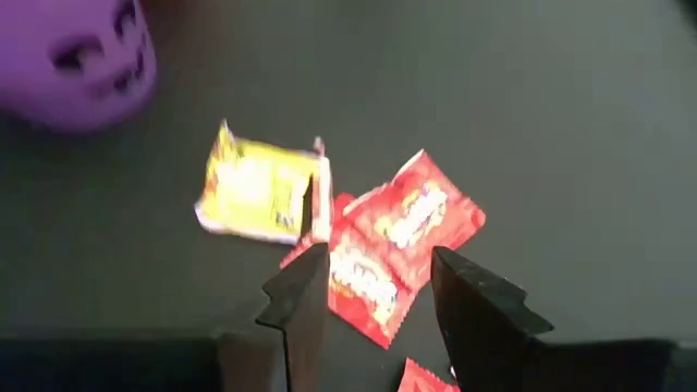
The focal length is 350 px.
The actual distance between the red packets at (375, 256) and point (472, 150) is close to 124 millimetres.
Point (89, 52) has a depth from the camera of 208 millimetres.
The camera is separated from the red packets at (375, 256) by 236 millimetres.
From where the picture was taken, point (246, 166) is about 243 millimetres away.
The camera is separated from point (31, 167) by 239 millimetres.
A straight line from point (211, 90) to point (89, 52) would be 85 millimetres long.
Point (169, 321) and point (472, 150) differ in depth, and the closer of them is point (169, 321).
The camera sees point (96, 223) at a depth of 229 millimetres.
